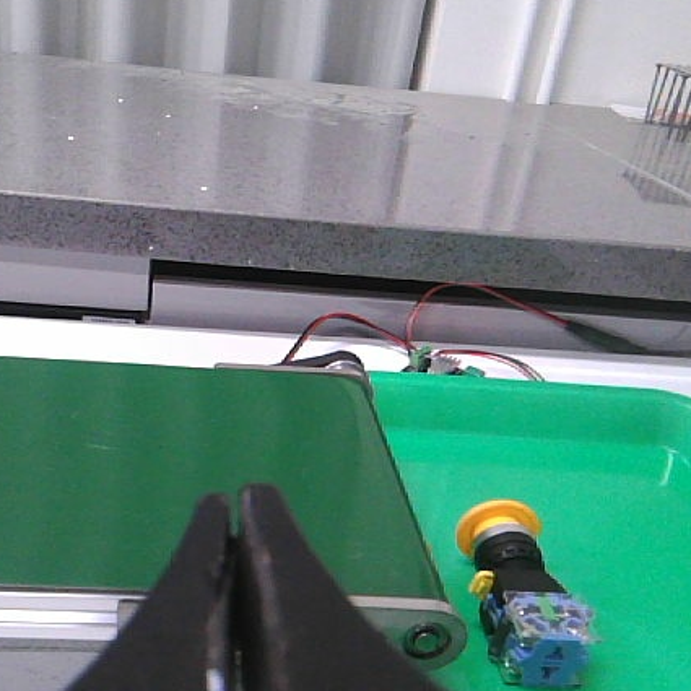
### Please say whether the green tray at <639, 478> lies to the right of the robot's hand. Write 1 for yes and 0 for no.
1

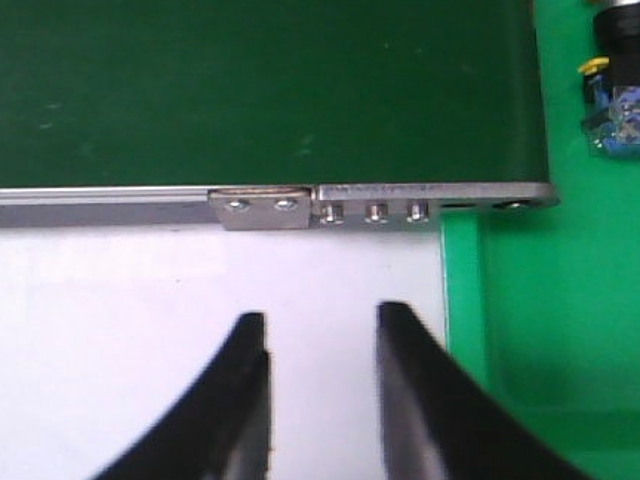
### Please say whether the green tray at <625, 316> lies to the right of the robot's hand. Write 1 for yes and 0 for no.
1

